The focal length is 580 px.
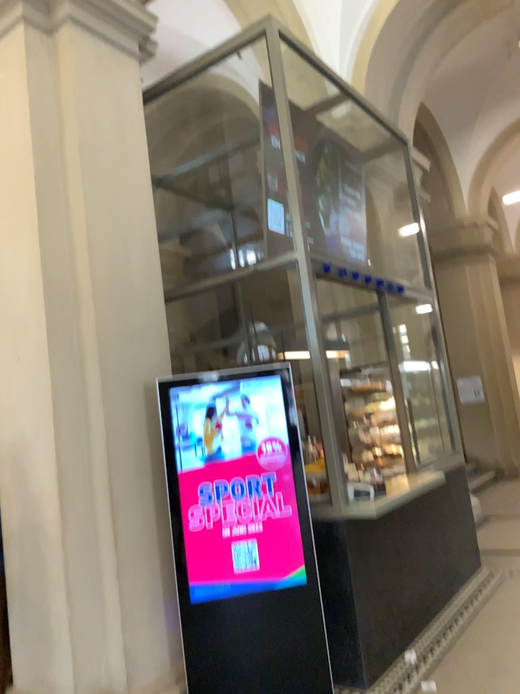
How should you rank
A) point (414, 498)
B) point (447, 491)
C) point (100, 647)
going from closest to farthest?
point (100, 647), point (414, 498), point (447, 491)

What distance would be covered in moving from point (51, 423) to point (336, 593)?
5.84ft

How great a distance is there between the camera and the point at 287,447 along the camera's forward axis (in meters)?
3.19

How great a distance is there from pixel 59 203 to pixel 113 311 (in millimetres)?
690

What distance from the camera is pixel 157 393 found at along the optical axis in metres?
3.34

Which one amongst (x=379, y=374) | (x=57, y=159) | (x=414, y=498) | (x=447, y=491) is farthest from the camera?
(x=447, y=491)

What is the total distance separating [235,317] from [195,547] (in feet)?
6.00

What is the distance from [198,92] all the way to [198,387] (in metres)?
2.60

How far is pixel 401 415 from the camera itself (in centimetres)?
447

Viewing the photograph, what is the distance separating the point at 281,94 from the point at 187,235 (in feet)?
4.14

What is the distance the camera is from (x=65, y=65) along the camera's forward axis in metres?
3.40

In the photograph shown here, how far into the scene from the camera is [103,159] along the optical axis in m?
3.39

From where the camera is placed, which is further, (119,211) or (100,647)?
(119,211)

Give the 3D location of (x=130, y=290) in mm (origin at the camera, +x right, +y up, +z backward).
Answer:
(-760, 318, -3387)

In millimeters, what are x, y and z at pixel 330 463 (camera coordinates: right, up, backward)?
(426, -727, -3582)

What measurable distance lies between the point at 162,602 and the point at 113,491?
64 centimetres

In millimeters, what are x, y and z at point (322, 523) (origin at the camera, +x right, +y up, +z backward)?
(335, -975, -3197)

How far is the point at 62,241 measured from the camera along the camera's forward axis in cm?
325

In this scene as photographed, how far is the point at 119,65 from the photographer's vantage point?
11.9 feet

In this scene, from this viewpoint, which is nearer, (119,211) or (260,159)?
(119,211)

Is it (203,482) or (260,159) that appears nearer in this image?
(203,482)

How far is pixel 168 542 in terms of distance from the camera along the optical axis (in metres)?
3.17

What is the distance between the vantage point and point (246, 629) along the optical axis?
118 inches
